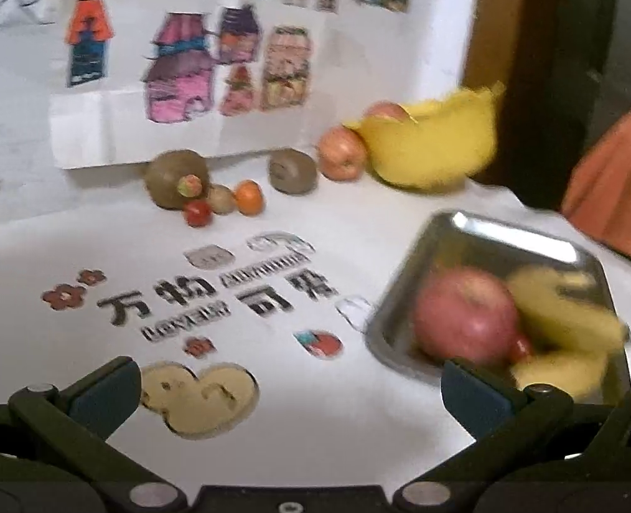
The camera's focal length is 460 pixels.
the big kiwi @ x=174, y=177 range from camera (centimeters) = 41.6
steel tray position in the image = x=503, y=228
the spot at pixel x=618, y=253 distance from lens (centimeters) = 83.3
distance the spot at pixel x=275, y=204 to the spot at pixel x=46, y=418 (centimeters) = 43.4
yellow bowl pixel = x=435, y=144
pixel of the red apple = x=465, y=322
